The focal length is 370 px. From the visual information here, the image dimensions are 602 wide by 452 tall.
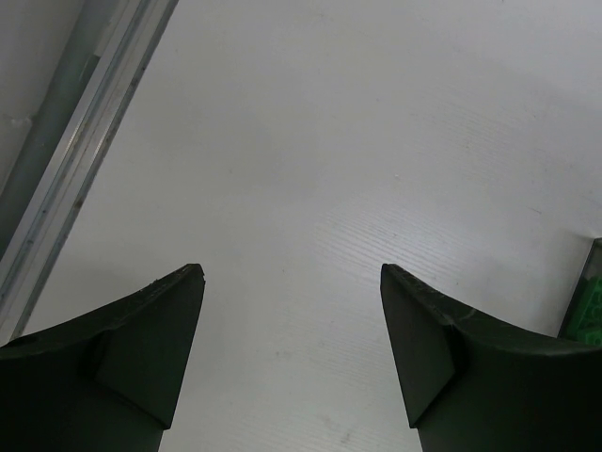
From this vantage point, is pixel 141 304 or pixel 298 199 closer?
pixel 141 304

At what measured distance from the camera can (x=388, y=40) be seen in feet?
1.19

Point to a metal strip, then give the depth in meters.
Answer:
(66, 180), 0.310 meters

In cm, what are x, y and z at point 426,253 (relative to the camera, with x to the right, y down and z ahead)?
(11.6, 2.1, 34.7)

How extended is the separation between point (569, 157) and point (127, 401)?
448mm

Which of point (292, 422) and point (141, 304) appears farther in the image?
point (292, 422)

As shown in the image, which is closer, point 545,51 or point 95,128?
point 95,128

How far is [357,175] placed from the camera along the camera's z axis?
34.4 cm

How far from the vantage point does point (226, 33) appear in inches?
13.35

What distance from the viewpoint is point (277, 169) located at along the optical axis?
33.4 centimetres

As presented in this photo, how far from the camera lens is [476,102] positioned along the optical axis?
37.0cm

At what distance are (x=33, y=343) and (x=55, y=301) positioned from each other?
271mm

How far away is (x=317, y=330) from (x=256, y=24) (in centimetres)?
28.9

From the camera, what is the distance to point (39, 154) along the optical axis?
326mm

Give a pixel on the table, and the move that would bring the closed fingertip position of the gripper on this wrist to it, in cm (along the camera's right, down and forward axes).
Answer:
[329, 113], offset (3.0, -12.7, 19.6)

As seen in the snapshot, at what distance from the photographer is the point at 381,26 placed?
362mm

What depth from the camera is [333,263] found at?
1.092 feet

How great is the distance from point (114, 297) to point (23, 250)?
0.282 ft

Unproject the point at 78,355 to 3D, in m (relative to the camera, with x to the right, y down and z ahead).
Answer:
(-0.043, 0.024, 0.070)
